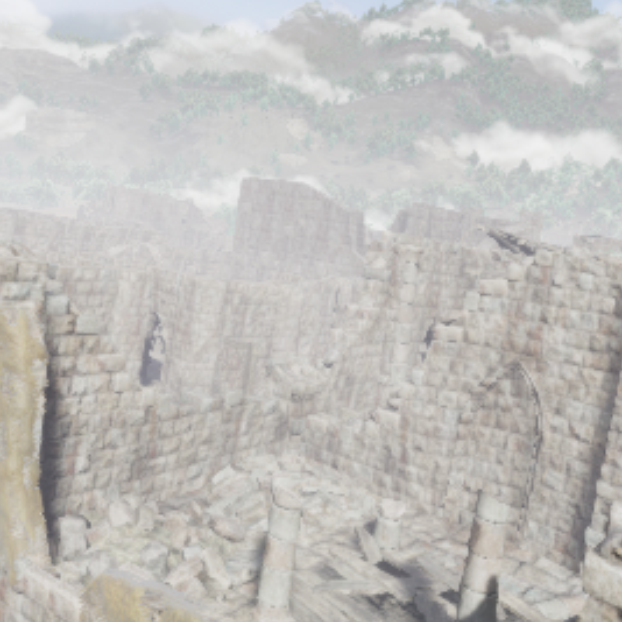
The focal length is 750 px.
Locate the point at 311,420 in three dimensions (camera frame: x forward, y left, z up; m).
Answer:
(21.68, -0.07, -2.98)

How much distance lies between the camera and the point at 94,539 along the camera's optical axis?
15.0m

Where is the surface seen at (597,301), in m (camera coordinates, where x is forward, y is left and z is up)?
(16.76, -6.58, 0.26)

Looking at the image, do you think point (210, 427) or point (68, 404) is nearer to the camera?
point (68, 404)

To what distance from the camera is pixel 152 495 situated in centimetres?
1812

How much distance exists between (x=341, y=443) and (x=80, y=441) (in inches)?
296

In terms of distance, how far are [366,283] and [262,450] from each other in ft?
21.9

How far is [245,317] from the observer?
32.8 metres

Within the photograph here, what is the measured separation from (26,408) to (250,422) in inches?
307

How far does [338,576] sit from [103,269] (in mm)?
15512

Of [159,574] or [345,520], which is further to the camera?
[345,520]

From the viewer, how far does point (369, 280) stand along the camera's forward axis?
24620 mm

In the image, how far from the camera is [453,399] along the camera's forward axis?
1883 centimetres

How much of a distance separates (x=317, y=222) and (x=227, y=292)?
22.6m

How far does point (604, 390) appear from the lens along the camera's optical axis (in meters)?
16.7

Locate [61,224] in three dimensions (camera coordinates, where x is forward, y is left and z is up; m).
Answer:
(50.89, 16.63, 6.04)

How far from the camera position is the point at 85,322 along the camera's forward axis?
15515mm

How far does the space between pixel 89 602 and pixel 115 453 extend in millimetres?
5244

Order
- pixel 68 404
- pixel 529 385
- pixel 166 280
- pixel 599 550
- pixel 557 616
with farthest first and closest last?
pixel 166 280 > pixel 529 385 > pixel 68 404 > pixel 557 616 > pixel 599 550

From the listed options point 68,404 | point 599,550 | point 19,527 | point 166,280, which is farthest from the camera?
point 166,280

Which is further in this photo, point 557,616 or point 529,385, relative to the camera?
point 529,385

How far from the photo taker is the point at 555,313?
56.9 ft

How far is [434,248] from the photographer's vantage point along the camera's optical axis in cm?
2680
